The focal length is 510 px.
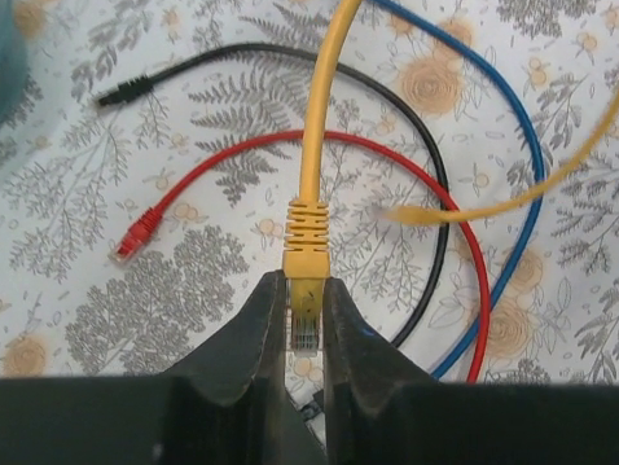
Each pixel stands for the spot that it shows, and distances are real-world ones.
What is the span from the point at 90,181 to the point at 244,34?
15.5 centimetres

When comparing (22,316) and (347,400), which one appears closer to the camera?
(347,400)

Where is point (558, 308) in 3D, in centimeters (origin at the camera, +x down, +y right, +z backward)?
(5.0, 16.2, -32.9)

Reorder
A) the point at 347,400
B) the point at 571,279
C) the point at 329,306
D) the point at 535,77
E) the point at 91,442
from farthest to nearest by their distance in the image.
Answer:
the point at 535,77 → the point at 571,279 → the point at 329,306 → the point at 347,400 → the point at 91,442

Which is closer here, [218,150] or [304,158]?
[304,158]

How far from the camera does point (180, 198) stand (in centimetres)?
35.1

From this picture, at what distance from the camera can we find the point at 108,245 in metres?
0.35

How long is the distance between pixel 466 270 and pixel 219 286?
164 mm

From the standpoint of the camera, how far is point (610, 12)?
0.37 metres

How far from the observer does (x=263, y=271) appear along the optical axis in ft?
1.11

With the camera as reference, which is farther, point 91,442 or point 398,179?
point 398,179

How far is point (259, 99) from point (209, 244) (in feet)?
0.36

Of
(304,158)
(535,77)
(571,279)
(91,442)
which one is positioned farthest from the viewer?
(535,77)

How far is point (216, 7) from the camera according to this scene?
1.245 feet

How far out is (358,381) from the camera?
7.3cm

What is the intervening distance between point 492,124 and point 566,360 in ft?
0.54

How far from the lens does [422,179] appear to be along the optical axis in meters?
0.34

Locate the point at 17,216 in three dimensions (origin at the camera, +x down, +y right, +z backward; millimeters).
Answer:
(-11, -204, -352)

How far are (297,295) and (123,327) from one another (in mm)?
232

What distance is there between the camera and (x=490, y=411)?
0.03 metres

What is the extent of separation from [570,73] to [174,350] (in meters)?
0.34

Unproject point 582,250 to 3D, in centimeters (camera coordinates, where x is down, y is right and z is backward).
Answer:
(1.2, 18.1, -33.6)

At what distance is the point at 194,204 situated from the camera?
350 millimetres
